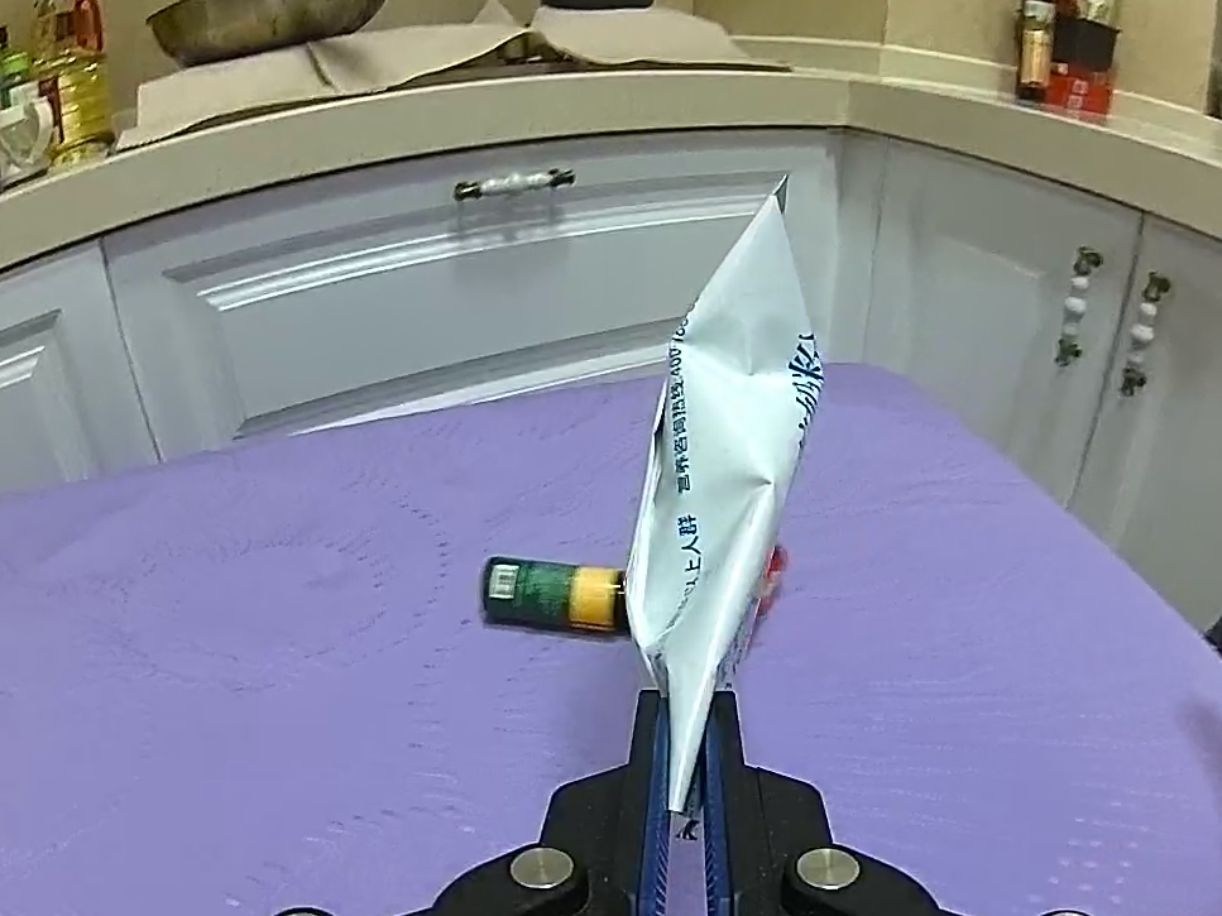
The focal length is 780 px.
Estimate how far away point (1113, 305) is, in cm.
61.9
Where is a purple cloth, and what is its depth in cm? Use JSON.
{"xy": [57, 744], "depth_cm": 22.4}
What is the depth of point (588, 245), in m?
0.761
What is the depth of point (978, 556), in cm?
33.6
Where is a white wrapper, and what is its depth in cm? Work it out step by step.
Pixel: (746, 373)
Endpoints: (644, 481), (779, 521)
Size in the image = √((779 - 644)² + (521 - 481)²) = 141 px
Actual size ≈ 2.6 cm
Distance from the camera = focal length × actual size / size in the image = 780 × 2.6 / 141 = 14.4 cm
